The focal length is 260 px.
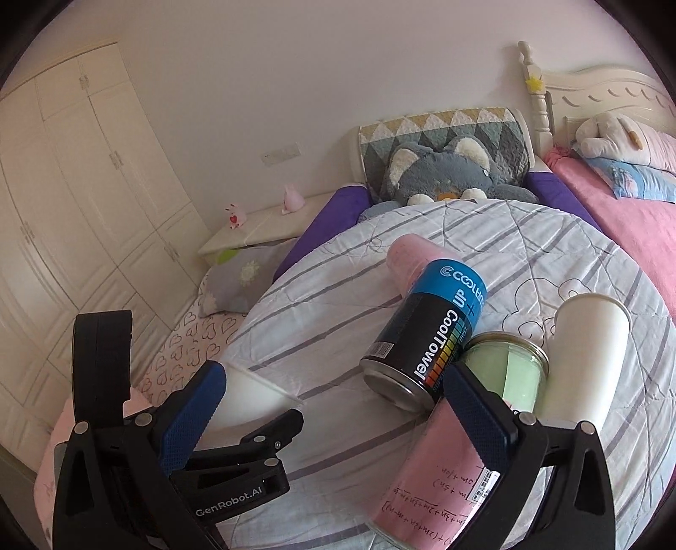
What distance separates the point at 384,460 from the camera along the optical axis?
159 millimetres

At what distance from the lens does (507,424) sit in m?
0.061

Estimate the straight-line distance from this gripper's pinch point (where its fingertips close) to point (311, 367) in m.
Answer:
0.127

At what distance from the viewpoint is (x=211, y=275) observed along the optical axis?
1267mm

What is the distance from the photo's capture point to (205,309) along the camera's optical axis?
4.066 ft

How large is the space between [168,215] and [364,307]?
1.918 m

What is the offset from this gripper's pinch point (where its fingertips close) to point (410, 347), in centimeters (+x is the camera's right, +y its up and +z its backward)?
(4.9, 0.0, -3.2)

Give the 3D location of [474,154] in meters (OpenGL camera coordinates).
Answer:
(0.479, 0.460, -0.703)

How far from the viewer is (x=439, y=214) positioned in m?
0.374

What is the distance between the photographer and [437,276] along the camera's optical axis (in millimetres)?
195

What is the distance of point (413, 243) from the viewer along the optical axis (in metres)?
0.251

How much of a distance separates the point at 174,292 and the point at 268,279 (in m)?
1.132

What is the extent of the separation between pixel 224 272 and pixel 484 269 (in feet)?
3.835

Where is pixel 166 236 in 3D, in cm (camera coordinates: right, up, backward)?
(-122.9, 39.6, -161.4)

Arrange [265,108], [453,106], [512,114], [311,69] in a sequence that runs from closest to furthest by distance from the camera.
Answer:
[512,114], [453,106], [311,69], [265,108]

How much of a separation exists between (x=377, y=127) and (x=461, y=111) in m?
0.372

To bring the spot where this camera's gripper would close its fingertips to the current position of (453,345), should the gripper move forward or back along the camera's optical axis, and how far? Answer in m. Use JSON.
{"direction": "forward", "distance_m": 0.034}

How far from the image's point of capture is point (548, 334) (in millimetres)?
172

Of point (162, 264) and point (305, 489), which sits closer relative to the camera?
point (305, 489)

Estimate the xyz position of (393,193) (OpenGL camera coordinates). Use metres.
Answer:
(0.220, 0.352, -0.893)

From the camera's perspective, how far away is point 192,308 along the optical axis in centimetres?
137.9

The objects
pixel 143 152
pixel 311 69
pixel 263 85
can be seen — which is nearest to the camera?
pixel 311 69

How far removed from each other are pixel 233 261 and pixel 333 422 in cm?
114.3

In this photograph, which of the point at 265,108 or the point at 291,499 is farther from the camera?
the point at 265,108

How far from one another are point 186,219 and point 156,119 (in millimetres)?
865

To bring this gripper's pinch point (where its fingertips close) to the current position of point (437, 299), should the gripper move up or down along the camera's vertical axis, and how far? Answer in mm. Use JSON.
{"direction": "up", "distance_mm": 30}

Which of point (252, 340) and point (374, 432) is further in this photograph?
point (252, 340)
